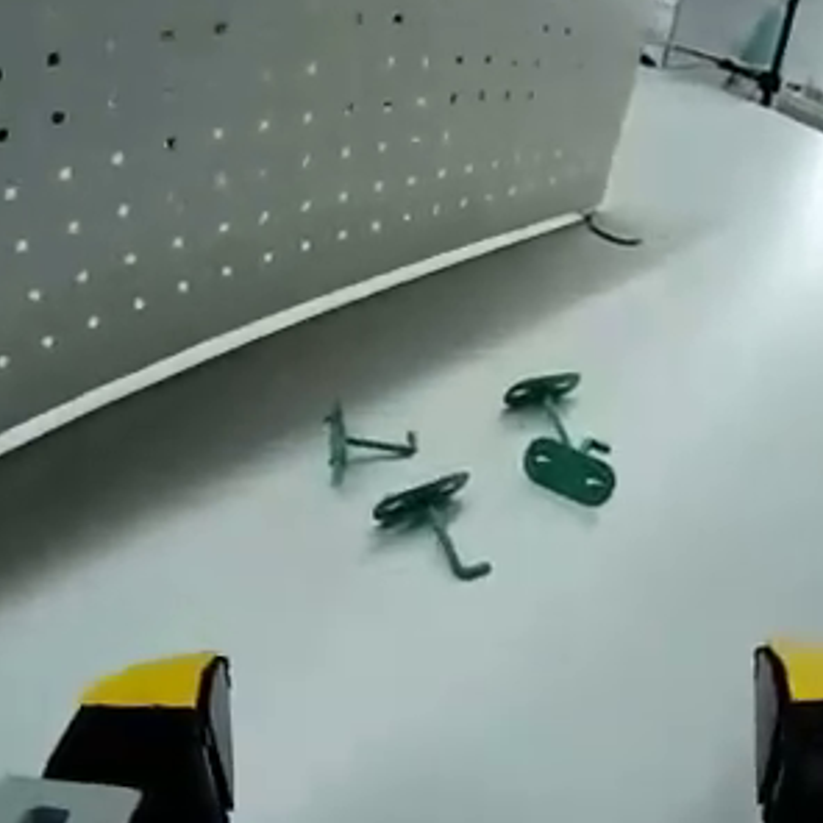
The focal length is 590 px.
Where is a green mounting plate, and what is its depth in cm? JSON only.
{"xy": [560, 468], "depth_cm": 27.2}
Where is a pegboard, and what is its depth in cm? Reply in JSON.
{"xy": [98, 31], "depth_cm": 16.6}
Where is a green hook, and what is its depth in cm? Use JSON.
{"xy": [424, 504], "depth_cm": 24.9}
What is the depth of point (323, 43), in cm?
25.0
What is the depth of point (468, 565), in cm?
23.9
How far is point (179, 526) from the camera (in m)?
0.224
